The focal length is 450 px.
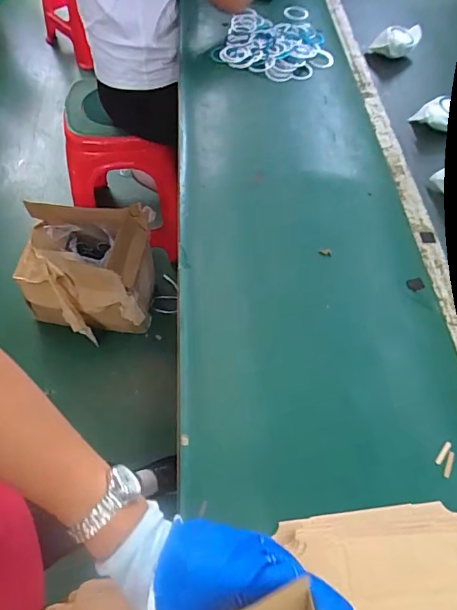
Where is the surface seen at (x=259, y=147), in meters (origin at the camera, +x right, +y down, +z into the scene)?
(0.052, -0.270, 0.769)

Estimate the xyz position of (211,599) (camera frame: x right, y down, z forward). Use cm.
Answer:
(-1.2, 20.1, 30.6)

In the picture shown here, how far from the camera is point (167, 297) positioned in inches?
58.61

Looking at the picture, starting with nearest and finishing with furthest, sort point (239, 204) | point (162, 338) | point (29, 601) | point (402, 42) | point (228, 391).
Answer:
point (29, 601) → point (228, 391) → point (239, 204) → point (402, 42) → point (162, 338)

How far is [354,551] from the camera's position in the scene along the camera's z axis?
1.387 ft

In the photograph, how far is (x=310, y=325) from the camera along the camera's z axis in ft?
1.880

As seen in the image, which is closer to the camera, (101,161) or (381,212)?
(381,212)

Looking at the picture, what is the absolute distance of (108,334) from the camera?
1.443m

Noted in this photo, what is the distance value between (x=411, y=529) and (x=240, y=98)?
2.452 feet

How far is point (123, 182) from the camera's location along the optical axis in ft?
5.877

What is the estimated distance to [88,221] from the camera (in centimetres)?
128.2

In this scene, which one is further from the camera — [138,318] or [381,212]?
[138,318]

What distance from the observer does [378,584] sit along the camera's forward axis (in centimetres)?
40.8

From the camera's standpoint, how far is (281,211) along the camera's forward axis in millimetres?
686

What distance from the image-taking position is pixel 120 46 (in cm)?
103.2

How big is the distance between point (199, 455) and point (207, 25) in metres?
0.950

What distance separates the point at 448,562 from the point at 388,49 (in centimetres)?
95.2

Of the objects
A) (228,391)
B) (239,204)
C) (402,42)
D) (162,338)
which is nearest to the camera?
(228,391)

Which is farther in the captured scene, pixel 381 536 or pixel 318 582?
pixel 381 536

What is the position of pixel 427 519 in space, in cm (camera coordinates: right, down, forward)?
(20.0, 21.6, 45.2)

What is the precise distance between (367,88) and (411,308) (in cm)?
53.1

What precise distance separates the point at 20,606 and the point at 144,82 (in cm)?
105.7

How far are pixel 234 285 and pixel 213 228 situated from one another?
103 mm
